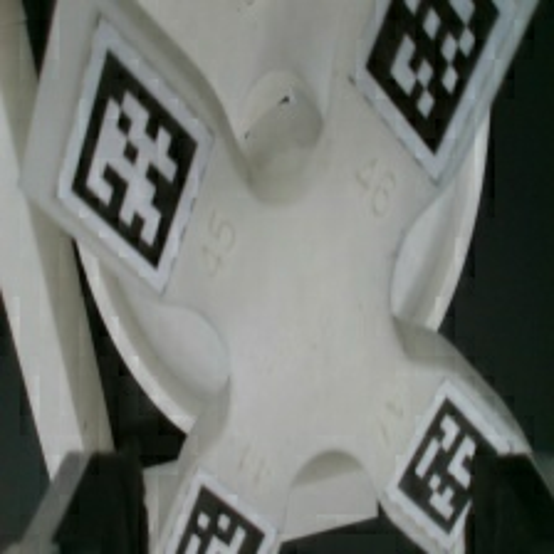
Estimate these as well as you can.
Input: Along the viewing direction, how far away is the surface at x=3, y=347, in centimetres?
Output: 21.7 centimetres
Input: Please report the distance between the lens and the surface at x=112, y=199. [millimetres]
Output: 84 millimetres
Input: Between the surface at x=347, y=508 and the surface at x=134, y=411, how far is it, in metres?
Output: 0.129 metres
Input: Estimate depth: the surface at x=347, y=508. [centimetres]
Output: 22.3 centimetres
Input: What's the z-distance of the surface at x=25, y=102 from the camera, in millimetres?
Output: 177 millimetres
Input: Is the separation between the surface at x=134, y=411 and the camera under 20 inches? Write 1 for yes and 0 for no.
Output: 1
